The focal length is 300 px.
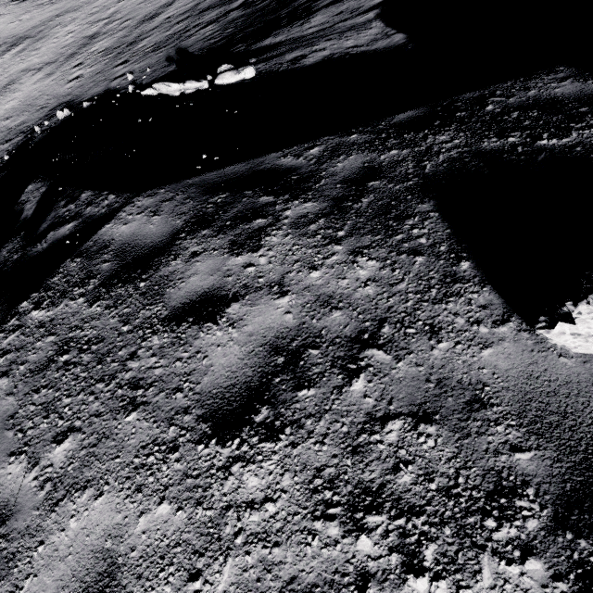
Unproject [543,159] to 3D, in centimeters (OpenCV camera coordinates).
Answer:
(256, -142, 307)

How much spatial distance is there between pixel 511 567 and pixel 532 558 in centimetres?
11

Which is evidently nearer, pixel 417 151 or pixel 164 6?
pixel 417 151

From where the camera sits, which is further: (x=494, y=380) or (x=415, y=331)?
(x=415, y=331)

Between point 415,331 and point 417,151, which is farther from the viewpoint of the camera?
point 417,151

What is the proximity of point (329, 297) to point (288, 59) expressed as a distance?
31.4 ft

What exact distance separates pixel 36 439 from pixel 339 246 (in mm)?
3029

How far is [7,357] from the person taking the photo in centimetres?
299

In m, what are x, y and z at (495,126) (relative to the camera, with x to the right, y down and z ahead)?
(2.42, -2.07, 3.62)

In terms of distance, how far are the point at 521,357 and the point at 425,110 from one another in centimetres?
376

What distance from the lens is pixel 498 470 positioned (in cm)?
167

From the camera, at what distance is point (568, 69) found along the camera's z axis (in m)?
4.18

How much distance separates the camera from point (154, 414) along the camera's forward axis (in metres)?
2.30

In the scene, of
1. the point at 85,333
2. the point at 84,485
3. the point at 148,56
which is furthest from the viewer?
the point at 148,56

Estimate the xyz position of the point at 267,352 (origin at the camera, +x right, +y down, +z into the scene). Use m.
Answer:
(-0.23, 0.45, 2.38)

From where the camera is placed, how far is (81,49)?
25.6 meters

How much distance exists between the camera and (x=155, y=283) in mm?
3098

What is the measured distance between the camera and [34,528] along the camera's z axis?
2059mm

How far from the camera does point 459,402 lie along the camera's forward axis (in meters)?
1.89

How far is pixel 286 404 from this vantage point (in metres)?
2.12

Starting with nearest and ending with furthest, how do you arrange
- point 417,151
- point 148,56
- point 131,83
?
point 417,151
point 131,83
point 148,56

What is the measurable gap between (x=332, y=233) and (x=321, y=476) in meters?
2.08

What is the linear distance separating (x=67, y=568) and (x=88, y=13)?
46.9 m
